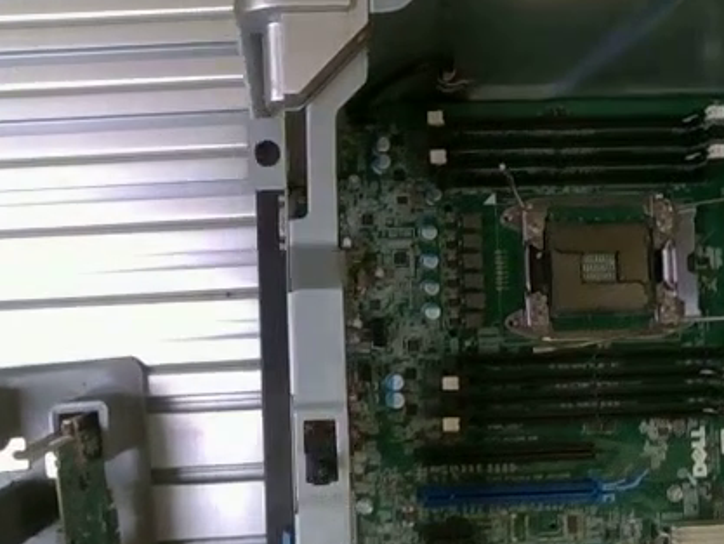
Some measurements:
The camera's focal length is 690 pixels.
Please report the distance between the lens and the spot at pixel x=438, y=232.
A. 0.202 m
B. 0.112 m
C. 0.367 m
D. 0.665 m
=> C. 0.367 m
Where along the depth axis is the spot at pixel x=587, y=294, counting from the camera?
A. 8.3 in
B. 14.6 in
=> B. 14.6 in
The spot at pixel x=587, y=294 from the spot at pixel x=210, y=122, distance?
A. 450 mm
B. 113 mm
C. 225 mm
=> C. 225 mm
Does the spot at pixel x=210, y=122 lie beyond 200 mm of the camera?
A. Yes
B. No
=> A. Yes
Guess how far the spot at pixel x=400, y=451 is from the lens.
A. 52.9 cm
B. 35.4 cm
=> B. 35.4 cm
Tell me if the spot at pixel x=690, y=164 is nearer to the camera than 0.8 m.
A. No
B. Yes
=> B. Yes
